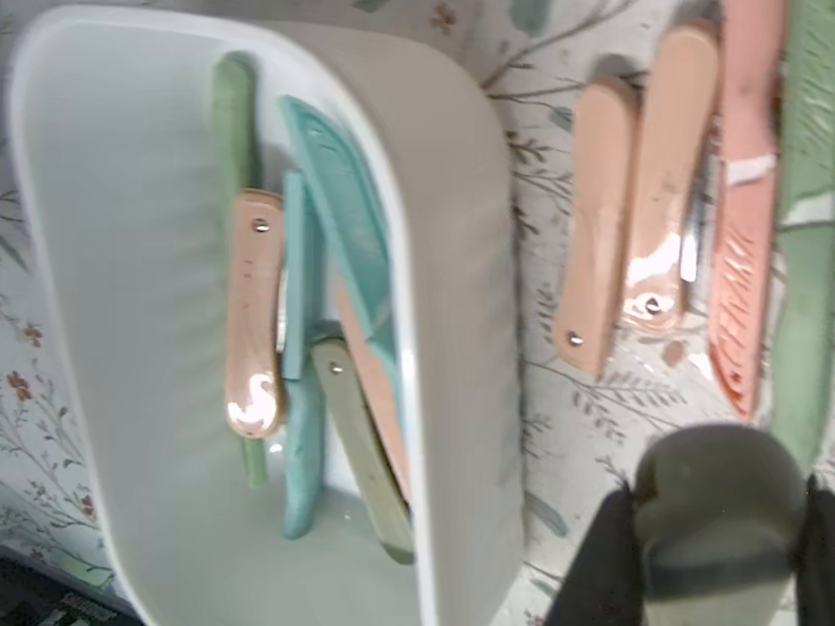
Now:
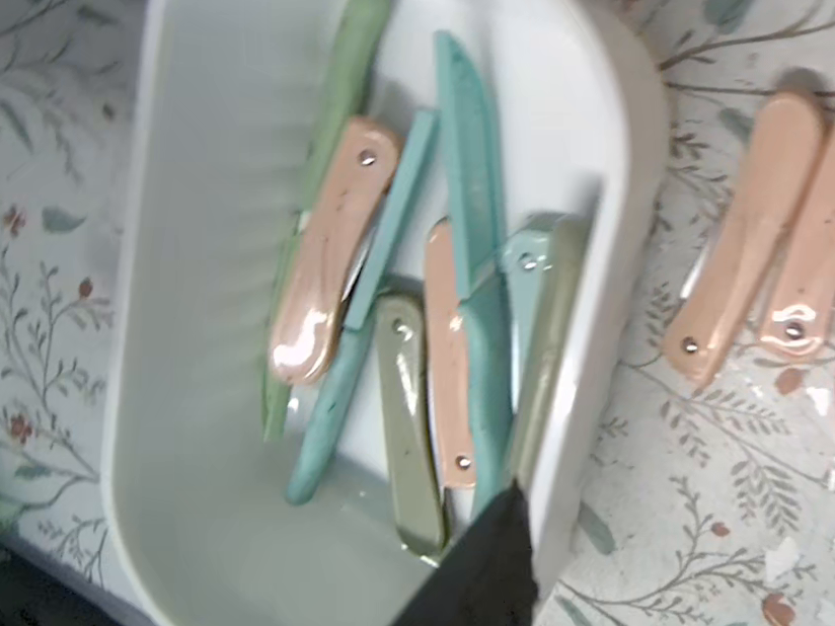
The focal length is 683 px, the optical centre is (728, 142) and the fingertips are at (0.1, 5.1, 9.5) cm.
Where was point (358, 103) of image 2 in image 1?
[249, 175]
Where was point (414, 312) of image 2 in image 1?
[344, 353]
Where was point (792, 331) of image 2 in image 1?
[652, 308]
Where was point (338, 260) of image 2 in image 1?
[263, 322]
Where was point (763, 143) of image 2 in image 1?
[584, 137]
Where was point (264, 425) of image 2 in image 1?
[249, 476]
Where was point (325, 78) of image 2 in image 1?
[215, 158]
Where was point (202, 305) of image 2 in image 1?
[164, 382]
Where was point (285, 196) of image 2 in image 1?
[212, 270]
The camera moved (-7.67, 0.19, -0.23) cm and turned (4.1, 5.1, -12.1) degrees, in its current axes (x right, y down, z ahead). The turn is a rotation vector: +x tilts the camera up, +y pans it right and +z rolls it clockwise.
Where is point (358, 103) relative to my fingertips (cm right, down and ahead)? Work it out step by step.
Match in image 1: (249, 175)
Lens distortion: small
Corrected for the turn = (249, 175) rotated by (-4.1, -5.1, 12.1) degrees = (151, 113)
Shift in x = 151 - 358 = -207 px
Pixels from centre = 151 - 728 = -577 px
Depth = (focal length * move right - pixels from centre * move ahead) / shift = (683 * (-7.67) - (-577) * (-0.23)) / (-207) = (-5238.61 - 132.71) / (-207) = -5371.32 / (-207) = 25.9 cm
Right of the camera = (x - centre x) * depth / focal length = (358 - 728) * 25.9 / 683 = -14.0 cm
Down from the camera = (y - centre y) * depth / focal length = (103 - 142) * 25.9 / 683 = -1.5 cm
Offset = (right, down, depth) - fingertips = (-14.0, -1.5, 25.9) - (0.1, 5.1, 9.5) = (-14.1, -6.6, 16.4) cm
If I closed now, would that point be between the fingertips? no
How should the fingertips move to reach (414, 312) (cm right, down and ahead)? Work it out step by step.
Match in image 1: (344, 353)
Lens distortion: small
Corrected for the turn = (344, 353) rotated by (-4.1, -5.1, 12.1) degrees = (205, 322)
Shift in x = 205 - 414 = -209 px
Pixels from centre = 205 - 728 = -523 px
Depth = (focal length * move right - pixels from centre * move ahead) / shift = (683 * (-7.67) - (-523) * (-0.23)) / (-209) = (-5238.61 - 120.29) / (-209) = -5358.9 / (-209) = 25.6 cm
Right of the camera ~ -11.7 cm
Down from the camera ~ 5.9 cm
Offset = (right, down, depth) - fingertips = (-11.7, 5.9, 25.6) - (0.1, 5.1, 9.5) = (-11.8, 0.8, 16.1) cm
If I closed now, would that point be between the fingertips? no
